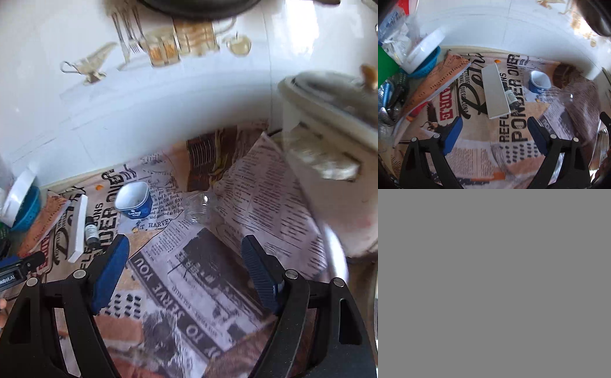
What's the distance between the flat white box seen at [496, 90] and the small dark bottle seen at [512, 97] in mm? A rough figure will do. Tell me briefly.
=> Roughly 48 mm in a straight line.
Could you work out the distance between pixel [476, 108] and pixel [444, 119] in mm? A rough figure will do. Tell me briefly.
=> Approximately 89 mm.
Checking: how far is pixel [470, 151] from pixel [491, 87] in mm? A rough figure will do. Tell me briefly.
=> ~168 mm
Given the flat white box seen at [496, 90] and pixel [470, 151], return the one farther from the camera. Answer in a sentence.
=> The flat white box seen at [496, 90] is more distant.
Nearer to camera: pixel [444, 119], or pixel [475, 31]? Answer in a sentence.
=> Pretty sure it's pixel [444, 119].
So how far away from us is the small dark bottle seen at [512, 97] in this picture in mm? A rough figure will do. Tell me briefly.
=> 233 mm, roughly.
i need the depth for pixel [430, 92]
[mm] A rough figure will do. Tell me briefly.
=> About 217 mm.
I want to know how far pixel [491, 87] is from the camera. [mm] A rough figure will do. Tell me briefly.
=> About 238 mm.
